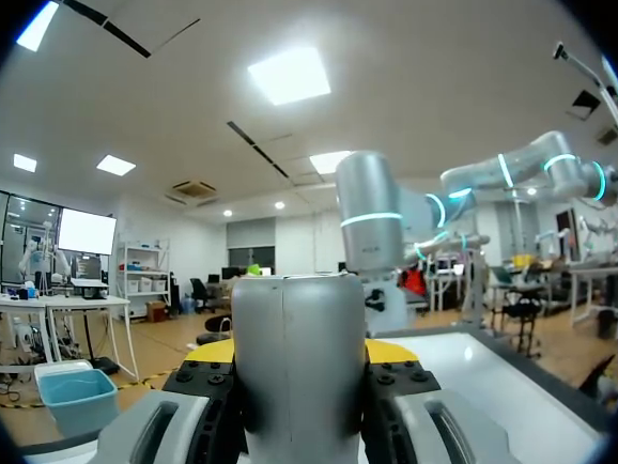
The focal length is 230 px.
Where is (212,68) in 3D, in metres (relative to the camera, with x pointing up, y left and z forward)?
(1.423, 0.818, 1.446)

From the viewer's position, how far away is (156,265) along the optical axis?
4.17 m

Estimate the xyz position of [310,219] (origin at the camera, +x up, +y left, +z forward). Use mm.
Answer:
(290, -38, 5351)

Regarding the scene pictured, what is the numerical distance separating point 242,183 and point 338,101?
2.47 metres

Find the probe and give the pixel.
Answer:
(297, 407)

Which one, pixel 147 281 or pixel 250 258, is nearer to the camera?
pixel 147 281

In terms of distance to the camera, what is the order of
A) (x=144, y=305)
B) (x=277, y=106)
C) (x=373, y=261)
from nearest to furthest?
(x=373, y=261) < (x=277, y=106) < (x=144, y=305)

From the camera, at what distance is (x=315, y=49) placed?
1326mm

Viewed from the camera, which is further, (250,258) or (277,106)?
(250,258)

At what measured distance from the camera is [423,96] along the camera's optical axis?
1.83 metres

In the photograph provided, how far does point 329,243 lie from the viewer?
5.15 meters

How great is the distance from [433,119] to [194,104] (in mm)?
2659

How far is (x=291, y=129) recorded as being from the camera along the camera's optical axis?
252.7cm

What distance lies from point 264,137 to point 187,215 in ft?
11.49

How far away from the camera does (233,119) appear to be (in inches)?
86.75

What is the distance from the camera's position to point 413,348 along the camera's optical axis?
504mm

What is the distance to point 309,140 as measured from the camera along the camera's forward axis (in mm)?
2772

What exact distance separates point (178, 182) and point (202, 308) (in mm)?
3100
